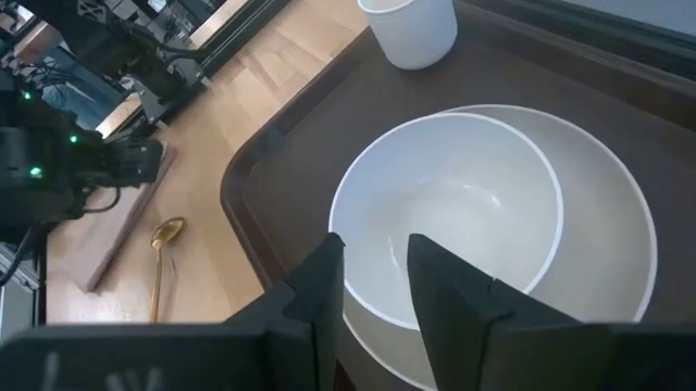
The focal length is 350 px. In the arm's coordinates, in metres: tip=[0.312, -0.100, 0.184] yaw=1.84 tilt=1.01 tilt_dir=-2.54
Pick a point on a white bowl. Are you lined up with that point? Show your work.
White bowl: at (450, 180)
Going straight down, the gripper lands at: (480, 344)
Error right in the image: about 0.005 m, after correcting for the viewing angle (in raw pixels, the point is left of the landing spot)
Error up in the image: about 0.118 m
Image right, in the arm's axes = (cos(yaw), sin(yaw)) = (cos(1.84), sin(1.84)) = (-0.266, 0.964)
Image up, in the arm's axes = (-sin(yaw), cos(yaw)) = (-0.964, -0.266)
Move = error right * image right + error up * image up = 0.005 * (-0.266, 0.964) + 0.118 * (-0.964, -0.266) = (-0.115, -0.027) m
Target = tip + move = (0.312, -0.100) + (-0.115, -0.027) = (0.197, -0.127) m
Distance to move = sqrt((-0.115)^2 + (-0.027)^2) = 0.118 m
Lined up (within 0.02 m)? 0.118 >= 0.02, so no
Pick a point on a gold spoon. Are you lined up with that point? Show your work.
Gold spoon: at (170, 227)
Going straight down, the gripper lands at: (480, 344)
Error right in the image: about -0.361 m
Error up in the image: about 0.169 m
Image right, in the arm's axes = (cos(yaw), sin(yaw)) = (cos(1.84), sin(1.84)) = (-0.266, 0.964)
Image up, in the arm's axes = (-sin(yaw), cos(yaw)) = (-0.964, -0.266)
Move = error right * image right + error up * image up = -0.361 * (-0.266, 0.964) + 0.169 * (-0.964, -0.266) = (-0.067, -0.393) m
Target = tip + move = (0.312, -0.100) + (-0.067, -0.393) = (0.245, -0.493) m
Distance to move = sqrt((-0.067)^2 + (-0.393)^2) = 0.399 m
Lined up (within 0.02 m)? 0.399 >= 0.02, so no
